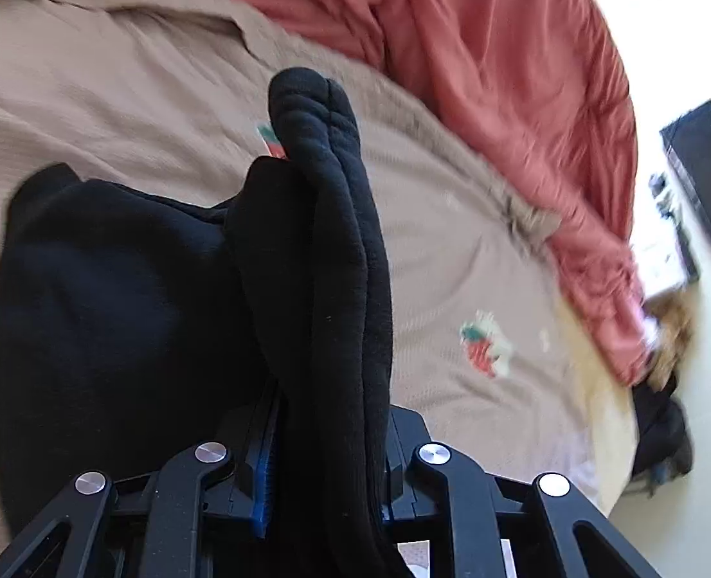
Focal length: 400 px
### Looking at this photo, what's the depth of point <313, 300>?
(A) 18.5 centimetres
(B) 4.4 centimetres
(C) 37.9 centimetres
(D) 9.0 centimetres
D

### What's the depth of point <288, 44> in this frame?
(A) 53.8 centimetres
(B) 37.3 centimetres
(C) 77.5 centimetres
B

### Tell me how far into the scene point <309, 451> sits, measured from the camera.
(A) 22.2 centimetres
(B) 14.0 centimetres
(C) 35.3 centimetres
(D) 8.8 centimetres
D

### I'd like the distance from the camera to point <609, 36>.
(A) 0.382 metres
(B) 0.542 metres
B

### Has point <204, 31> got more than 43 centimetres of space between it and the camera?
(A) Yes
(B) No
B

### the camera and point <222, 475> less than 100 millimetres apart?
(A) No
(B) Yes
B

